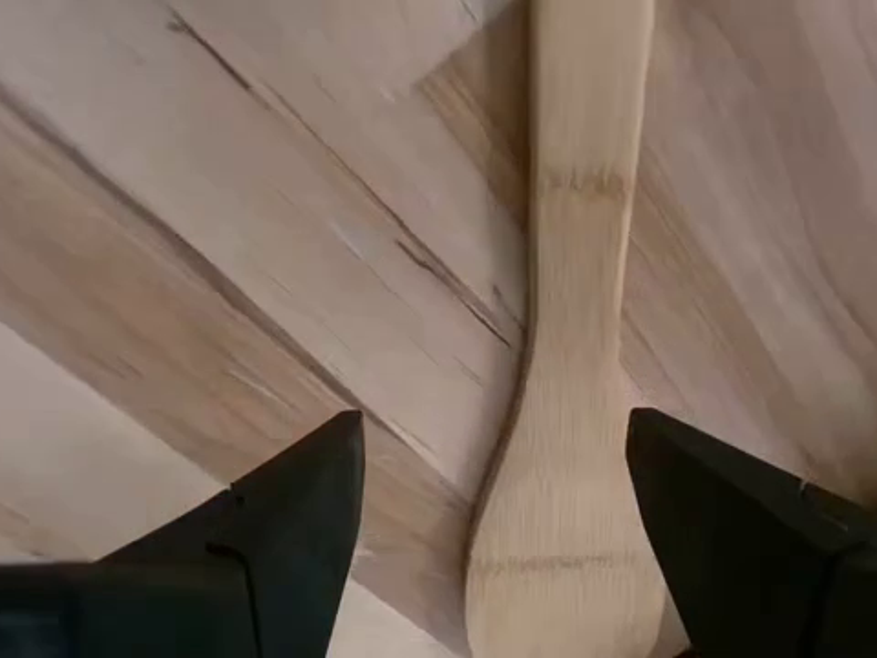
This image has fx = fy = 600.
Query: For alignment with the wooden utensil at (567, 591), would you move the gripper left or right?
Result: From what I can see, right.
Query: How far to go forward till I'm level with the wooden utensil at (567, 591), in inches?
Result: Around 2.0 in to go.
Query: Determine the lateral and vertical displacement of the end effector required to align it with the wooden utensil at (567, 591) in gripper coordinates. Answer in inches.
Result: Move 1.0 in to the right and 3.4 in down.
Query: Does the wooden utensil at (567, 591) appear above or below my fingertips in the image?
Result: In the image, the wooden utensil at (567, 591) is below the fingertips.
